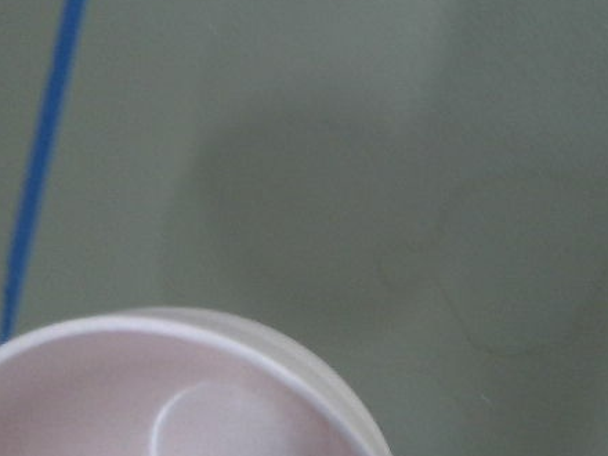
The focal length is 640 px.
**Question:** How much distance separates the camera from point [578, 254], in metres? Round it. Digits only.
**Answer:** 0.23

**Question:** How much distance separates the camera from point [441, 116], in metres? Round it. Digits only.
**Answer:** 0.24

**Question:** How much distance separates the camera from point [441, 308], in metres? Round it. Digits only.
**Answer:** 0.25

